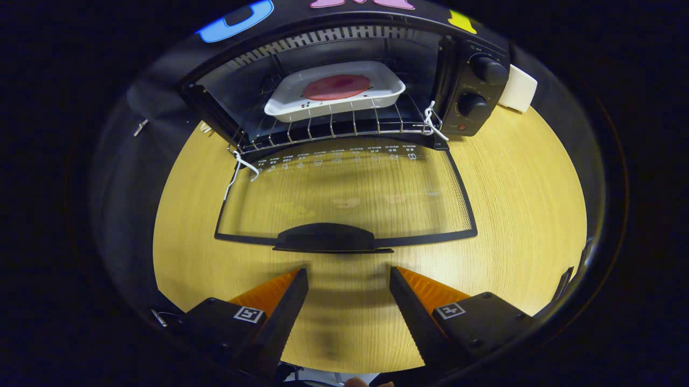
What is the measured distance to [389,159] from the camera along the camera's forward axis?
0.658 feet

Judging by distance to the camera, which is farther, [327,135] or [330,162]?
[330,162]

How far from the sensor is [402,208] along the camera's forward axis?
0.585 feet

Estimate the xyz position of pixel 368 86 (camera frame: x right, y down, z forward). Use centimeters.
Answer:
(2.1, -14.4, 15.5)

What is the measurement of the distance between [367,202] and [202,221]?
0.260 metres

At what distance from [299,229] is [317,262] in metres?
0.045

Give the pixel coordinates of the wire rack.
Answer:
(334, 129)

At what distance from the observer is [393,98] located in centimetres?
13.6

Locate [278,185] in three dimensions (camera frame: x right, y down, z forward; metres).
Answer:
(-0.089, -0.022, 0.208)

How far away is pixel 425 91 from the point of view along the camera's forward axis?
0.475 feet

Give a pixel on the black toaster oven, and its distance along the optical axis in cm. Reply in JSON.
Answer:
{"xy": [473, 91], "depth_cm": 10.6}

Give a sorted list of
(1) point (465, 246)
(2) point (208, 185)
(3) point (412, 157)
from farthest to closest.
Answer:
(2) point (208, 185) > (3) point (412, 157) > (1) point (465, 246)

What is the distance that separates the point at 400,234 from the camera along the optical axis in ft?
0.550

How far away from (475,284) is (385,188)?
0.547 ft

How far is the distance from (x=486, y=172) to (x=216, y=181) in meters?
0.411

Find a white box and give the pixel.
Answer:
(519,87)

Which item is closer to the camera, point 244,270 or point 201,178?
point 244,270

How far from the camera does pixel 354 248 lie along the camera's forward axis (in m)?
0.165

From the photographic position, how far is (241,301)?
0.078 m

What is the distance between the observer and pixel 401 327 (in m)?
0.131

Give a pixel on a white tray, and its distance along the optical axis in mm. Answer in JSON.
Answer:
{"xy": [334, 99], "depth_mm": 149}
